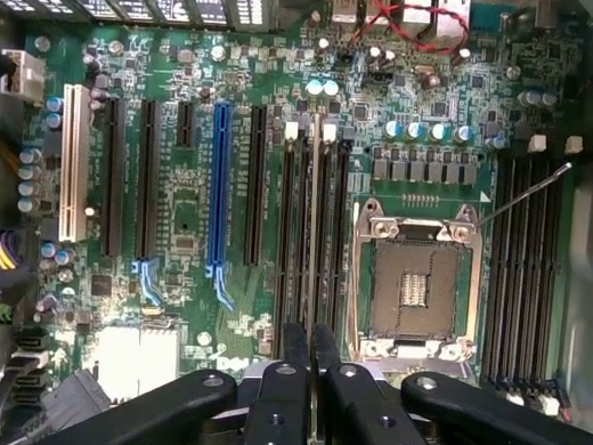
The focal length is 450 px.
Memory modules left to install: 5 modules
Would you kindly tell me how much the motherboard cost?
I'm sorry, but I can't tell the motherboard's price from the photo.

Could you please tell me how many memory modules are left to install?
There are 5 modules left to install.

Judge whether the CPU socket seen at (414, 284) lies more than 10 centimetres away from the camera. Answer in JSON.
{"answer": true}

checking depth order, pixel (501, 315) or pixel (481, 421) nearer the camera? Answer in JSON.
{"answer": "pixel (481, 421)"}

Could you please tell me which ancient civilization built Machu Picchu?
Machu Picchu was built by the Inca civilization.

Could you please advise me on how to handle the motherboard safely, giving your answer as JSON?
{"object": "motherboard", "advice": ["Disconnect the power before working on it", "Ground yourself to avoid static discharge", "Hold it by its edges if you move it", "Avoid touching the pins in the CPU socket"]}

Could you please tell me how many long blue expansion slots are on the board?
There is one long blue expansion slot on the board.

Guess how far the spot seen at (314, 216) is from the lens. Answer in cm. Answer in JSON.
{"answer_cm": 25.6}

